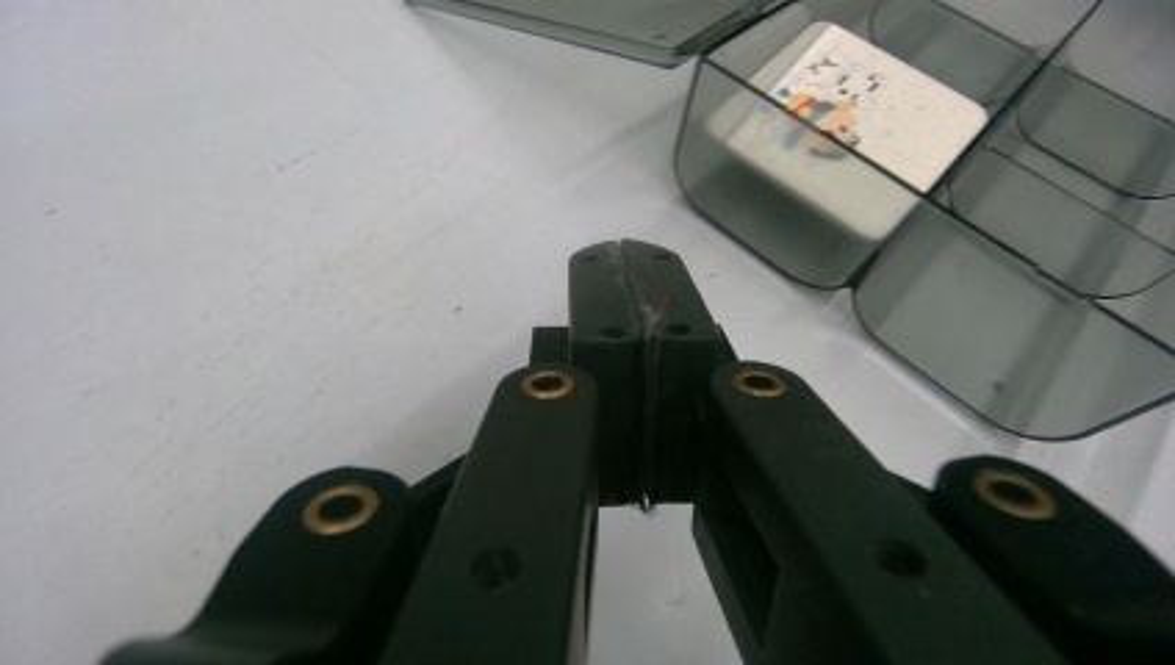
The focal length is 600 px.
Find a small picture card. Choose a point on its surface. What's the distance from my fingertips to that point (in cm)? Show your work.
Where the fingertips would meet: pixel (614, 307), depth ≈ 10.8 cm
Small picture card: pixel (871, 106), depth ≈ 16.8 cm
Forward = object depth - fingertip depth = 16.8 - 10.8 = 6.0 cm
Right of the fingertips ≈ 7.5 cm
Down from the fingertips ≈ -5.9 cm
Straight-line distance = √(forward² + right² + down²) = √(6.0² + 7.5² + (-5.9)²) = 11.3 cm
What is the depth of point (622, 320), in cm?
9.1
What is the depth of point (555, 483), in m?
0.062
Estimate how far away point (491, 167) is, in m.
0.178
